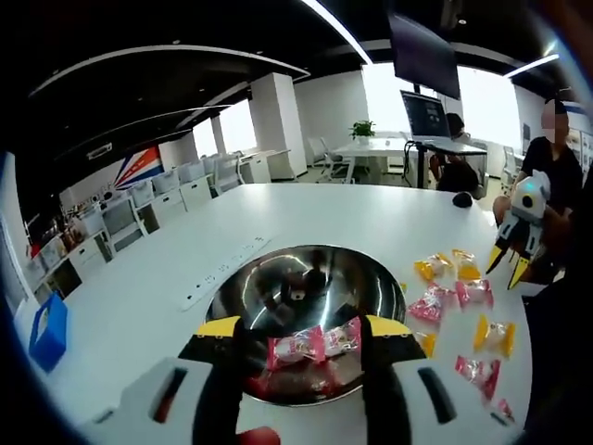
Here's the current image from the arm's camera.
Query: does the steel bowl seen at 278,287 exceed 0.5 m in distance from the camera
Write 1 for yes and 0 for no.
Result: 0
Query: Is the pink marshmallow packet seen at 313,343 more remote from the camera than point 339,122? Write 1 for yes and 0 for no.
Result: 0
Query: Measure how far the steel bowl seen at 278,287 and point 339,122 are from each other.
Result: 4.76 m
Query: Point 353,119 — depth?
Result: 3.97 m
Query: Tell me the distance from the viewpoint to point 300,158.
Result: 4.34 m
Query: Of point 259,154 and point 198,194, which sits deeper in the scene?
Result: point 259,154
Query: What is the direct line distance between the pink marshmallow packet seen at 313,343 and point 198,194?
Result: 2.38 m
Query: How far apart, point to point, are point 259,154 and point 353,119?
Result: 2.43 m
